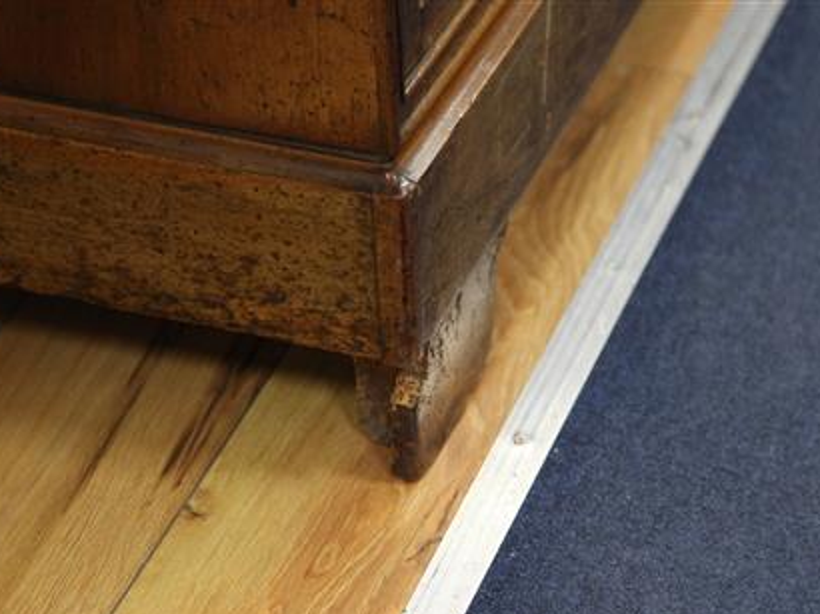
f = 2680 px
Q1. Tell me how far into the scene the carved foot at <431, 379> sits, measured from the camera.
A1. about 5 ft

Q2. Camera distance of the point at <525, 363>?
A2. about 5 ft

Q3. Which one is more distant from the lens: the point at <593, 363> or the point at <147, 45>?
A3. the point at <593, 363>

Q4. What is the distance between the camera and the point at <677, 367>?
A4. about 5 ft

